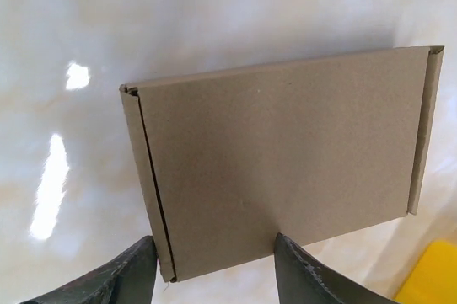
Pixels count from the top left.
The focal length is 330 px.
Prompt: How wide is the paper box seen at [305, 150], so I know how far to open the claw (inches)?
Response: 3.2 in

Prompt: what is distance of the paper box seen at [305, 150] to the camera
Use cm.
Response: 13.8 cm

